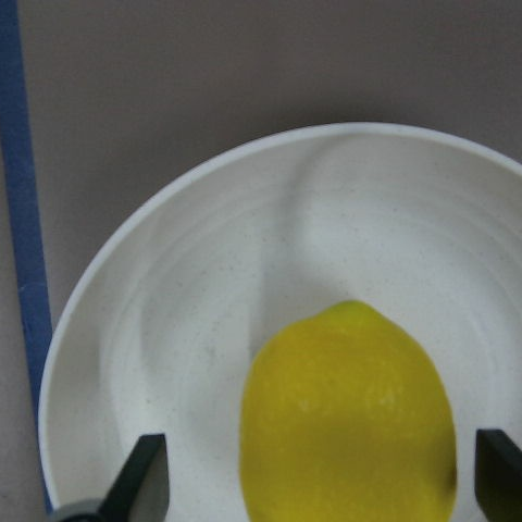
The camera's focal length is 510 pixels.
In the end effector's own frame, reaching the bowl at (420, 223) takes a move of 1.4 inches to the right, 2.7 inches up and 0.7 inches forward.
